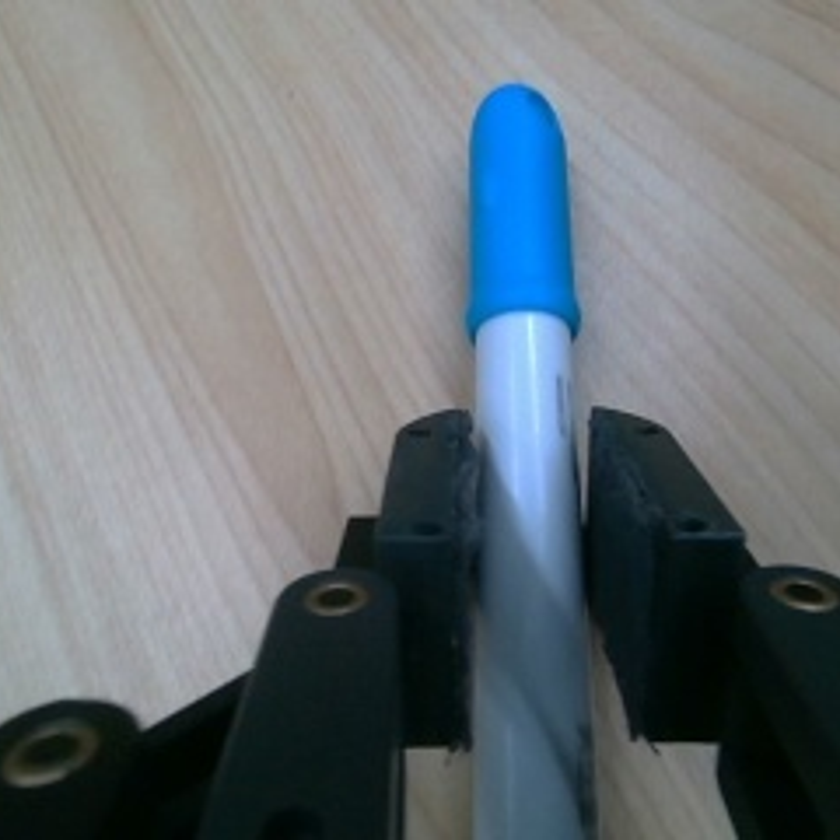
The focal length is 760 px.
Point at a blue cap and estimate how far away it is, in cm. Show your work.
Pixel: (519, 162)
Opposite edges: (470, 211), (568, 211)
Size in pixels = 568 - 470 = 98 px
True size ≈ 1.3 cm
Distance from the camera = focal length · true size / size in pixels = 760 · 1.3 / 98 = 10.1 cm
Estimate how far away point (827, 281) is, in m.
0.130
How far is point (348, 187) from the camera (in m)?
0.138
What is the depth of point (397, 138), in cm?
14.3
